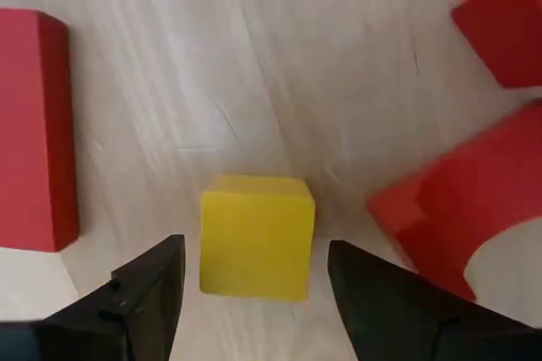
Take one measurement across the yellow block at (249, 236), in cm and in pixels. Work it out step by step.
True size: about 2.9 cm
Edge pixels: (201, 235), (312, 239)
Apparent size = sqrt((312 - 201)^2 + (239 - 235)^2) = 111 px
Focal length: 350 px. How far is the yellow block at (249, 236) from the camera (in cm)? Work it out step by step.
Distance = focal length * true size / apparent size = 350 * 2.9 / 111 = 9.1 cm
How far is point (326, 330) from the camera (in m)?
0.127
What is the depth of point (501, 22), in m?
0.085
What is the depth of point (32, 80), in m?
0.105
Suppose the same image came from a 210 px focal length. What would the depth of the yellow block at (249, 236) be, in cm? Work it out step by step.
Distance = focal length * true size / apparent size = 210 * 2.9 / 111 = 5.5 cm
